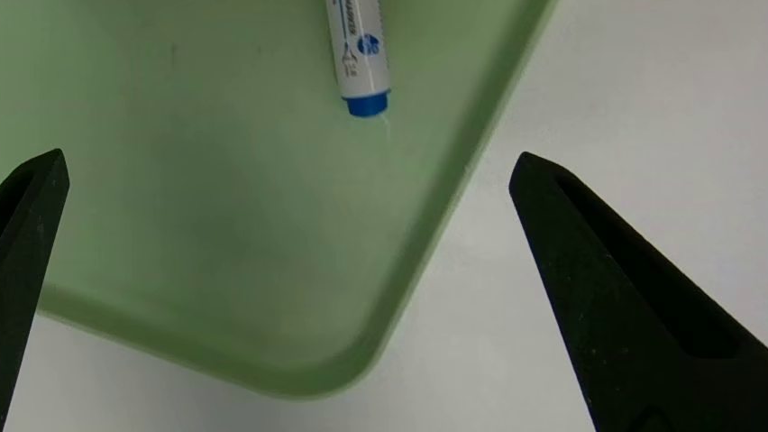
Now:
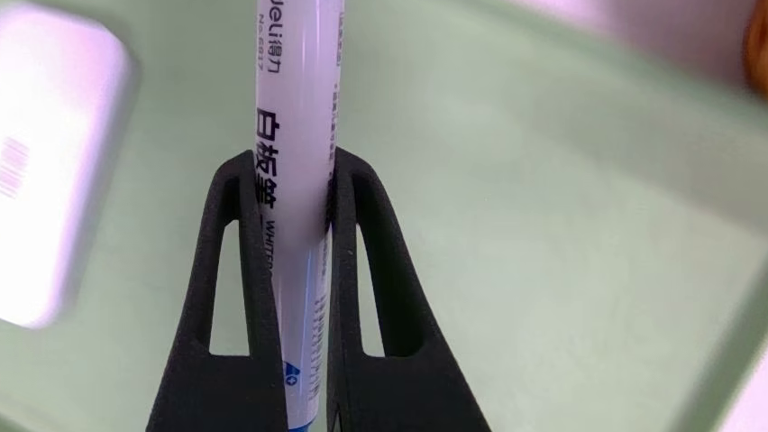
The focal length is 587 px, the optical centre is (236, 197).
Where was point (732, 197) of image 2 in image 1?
out of view
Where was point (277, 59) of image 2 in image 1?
moved
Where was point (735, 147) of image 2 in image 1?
out of view
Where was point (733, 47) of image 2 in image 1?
out of view
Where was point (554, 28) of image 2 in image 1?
out of view
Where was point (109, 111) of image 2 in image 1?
out of view
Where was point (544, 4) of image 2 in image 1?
out of view
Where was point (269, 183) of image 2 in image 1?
moved
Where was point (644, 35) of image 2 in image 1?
out of view
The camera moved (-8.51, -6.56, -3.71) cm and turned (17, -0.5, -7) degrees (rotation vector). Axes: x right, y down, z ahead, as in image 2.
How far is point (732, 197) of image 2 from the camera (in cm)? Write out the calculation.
Match in image 1: out of view, so can't triangulate
Depth by eye ≈ 22.7 cm
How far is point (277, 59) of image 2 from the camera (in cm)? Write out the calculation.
Match in image 1: it moved, so can't triangulate
Depth by eye ≈ 11.1 cm
